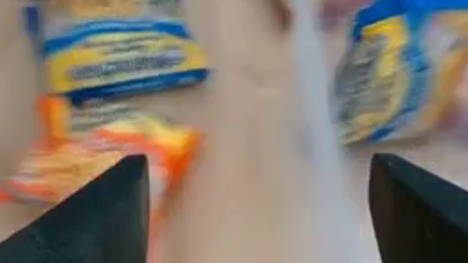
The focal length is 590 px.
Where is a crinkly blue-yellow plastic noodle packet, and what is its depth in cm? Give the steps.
Location: (418, 35)
Edges: (350, 33), (457, 86)
Apparent size = √((457 − 350)² + (86 − 33)²) = 119 px
True size ≈ 9.2 cm
Depth = focal length × true size ÷ apparent size = 590 × 9.2 ÷ 119 = 45.6 cm
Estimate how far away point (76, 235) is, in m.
0.07
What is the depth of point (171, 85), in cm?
49.8
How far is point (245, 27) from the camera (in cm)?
57.2
